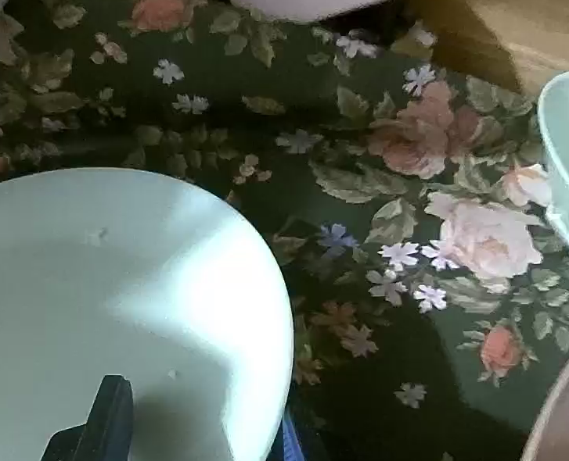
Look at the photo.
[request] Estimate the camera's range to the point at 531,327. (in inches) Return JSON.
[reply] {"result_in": 6.7}
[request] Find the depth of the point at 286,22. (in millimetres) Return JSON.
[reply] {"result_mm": 173}
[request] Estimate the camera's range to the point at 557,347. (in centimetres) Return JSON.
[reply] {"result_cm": 16.6}
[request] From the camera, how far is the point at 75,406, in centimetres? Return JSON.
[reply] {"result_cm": 12.0}
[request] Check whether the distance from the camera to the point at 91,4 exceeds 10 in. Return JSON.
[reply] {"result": false}
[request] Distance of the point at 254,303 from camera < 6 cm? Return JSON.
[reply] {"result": false}
